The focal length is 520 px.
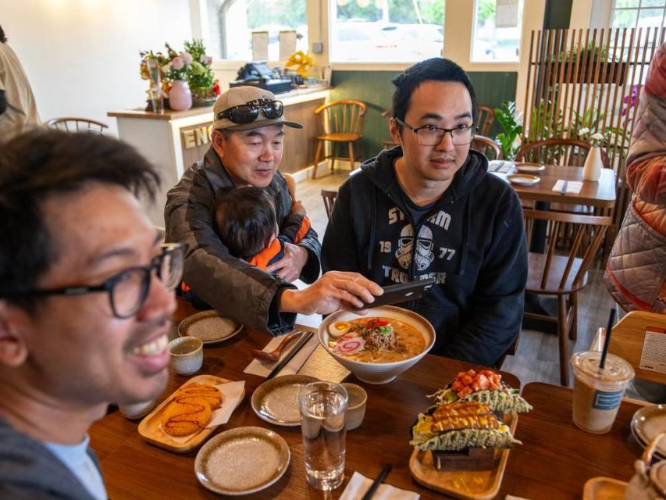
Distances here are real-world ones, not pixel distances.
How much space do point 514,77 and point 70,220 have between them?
19.3ft

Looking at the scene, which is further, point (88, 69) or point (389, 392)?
point (88, 69)

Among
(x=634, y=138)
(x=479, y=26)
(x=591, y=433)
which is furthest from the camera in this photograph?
(x=479, y=26)

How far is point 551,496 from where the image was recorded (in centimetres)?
92

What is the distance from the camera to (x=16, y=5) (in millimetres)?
5163

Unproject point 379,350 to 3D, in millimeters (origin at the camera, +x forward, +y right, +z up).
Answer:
(1260, 114, -244)

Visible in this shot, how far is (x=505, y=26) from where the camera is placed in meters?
5.50

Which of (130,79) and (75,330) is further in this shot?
(130,79)

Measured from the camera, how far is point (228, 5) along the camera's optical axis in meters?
7.44

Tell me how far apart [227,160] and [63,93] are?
4981 millimetres

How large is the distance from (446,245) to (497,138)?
131 inches

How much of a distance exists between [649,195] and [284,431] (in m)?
1.13

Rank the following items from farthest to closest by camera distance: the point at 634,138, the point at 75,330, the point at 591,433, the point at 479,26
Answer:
the point at 479,26, the point at 634,138, the point at 591,433, the point at 75,330

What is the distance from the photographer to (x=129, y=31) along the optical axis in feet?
21.1

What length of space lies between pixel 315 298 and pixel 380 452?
41cm

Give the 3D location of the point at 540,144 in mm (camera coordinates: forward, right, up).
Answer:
(3805, 1517, 773)

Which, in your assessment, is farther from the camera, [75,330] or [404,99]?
[404,99]

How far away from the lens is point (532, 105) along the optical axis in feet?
14.4

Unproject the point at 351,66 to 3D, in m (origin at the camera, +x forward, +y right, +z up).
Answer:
(6.60, 0.24, 2.34)

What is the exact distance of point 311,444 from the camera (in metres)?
0.95

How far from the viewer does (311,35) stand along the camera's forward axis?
6695mm

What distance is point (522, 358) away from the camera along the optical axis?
2.91m

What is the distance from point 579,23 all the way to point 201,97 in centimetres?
345
